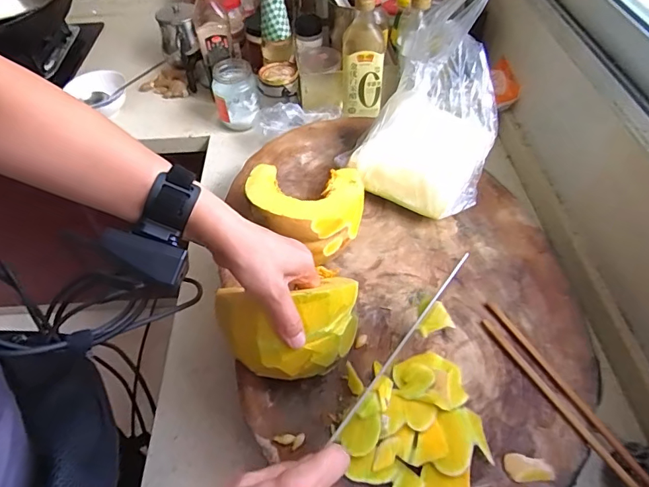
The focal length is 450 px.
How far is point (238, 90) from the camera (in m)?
0.810
